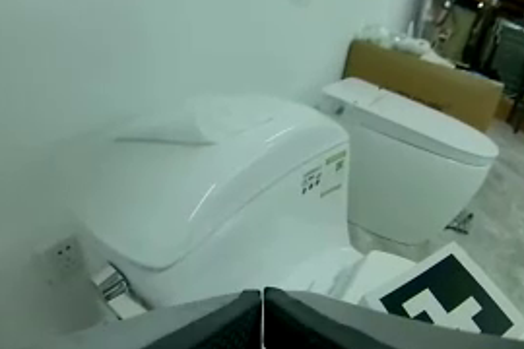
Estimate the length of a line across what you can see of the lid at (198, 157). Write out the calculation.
True size ≈ 12.1 cm
Edges: (166, 111), (236, 211)
Apparent size = √((236 − 166)² + (211 − 111)²) = 122 px
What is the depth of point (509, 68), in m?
2.944
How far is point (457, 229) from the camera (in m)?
1.192
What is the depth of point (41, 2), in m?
0.308
